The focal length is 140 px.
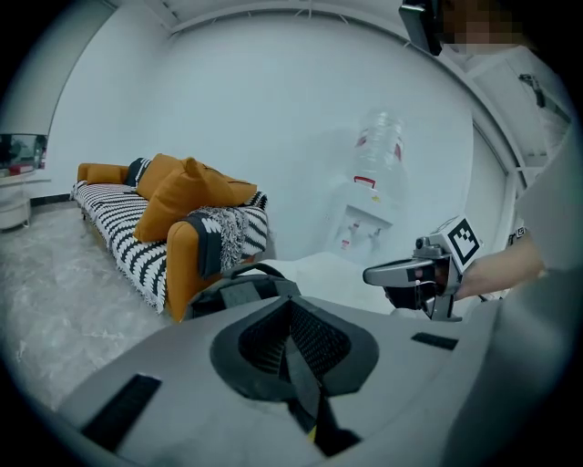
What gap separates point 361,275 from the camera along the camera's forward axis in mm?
508

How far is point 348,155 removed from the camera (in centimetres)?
82.0

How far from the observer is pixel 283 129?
0.841 meters

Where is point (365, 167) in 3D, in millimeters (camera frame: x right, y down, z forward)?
(372, -320, 602)

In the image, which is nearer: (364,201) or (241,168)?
(364,201)

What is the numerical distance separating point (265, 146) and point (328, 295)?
0.987m

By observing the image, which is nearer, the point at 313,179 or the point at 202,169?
the point at 202,169

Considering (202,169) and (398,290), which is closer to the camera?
(398,290)

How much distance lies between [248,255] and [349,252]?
0.480 metres

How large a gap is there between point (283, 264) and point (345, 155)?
82.0cm

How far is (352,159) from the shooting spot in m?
0.662

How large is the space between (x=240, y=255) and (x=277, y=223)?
530mm

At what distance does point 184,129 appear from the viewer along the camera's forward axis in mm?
908

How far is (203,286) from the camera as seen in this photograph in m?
0.349

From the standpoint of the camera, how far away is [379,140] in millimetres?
545

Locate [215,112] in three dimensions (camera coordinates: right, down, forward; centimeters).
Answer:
(-63.9, -100.5, 85.9)

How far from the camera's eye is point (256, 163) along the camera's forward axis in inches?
35.90

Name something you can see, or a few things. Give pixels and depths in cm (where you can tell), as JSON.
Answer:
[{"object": "bottle", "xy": [378, 147], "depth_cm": 55.2}, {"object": "orange sofa", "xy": [178, 264], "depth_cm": 28.3}, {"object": "water dispenser", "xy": [364, 224]}, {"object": "white wall", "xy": [274, 108], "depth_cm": 81.6}, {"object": "fringed throw", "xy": [227, 233], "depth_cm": 39.0}]
